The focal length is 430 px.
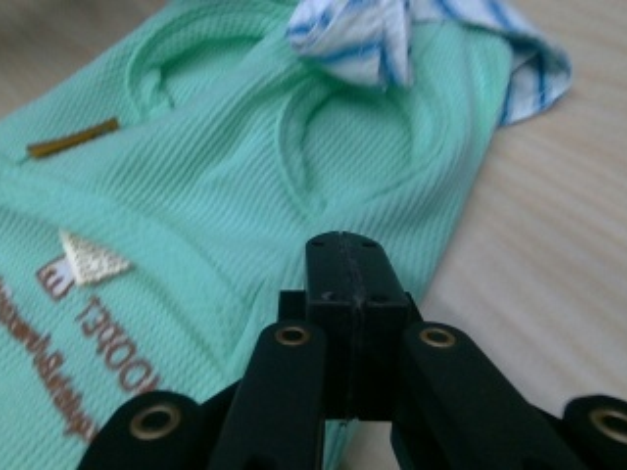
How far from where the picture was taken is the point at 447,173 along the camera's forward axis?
12.3 cm

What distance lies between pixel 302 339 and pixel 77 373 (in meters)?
0.067

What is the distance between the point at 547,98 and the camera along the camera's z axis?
16.1 centimetres

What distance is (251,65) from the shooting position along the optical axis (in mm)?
145

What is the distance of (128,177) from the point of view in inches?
4.97

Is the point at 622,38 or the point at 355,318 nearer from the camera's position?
the point at 355,318

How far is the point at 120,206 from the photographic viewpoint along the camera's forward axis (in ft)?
0.408

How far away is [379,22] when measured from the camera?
12.8 centimetres

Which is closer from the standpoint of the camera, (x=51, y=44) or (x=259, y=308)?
(x=259, y=308)

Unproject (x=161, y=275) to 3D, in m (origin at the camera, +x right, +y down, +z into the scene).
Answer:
(-0.041, 0.011, 0.113)

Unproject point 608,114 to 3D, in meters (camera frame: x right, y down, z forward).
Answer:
(0.107, -0.044, 0.158)

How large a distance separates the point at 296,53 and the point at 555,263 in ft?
0.347

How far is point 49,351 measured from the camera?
0.106 meters

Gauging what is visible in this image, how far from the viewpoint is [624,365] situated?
0.120m

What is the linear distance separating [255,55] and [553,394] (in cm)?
14.1

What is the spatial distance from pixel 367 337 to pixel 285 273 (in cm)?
3.8

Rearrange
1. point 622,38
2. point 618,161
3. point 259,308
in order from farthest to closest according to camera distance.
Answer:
point 622,38 > point 618,161 > point 259,308

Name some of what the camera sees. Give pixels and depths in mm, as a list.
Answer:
- collar [373,34]: 129 mm
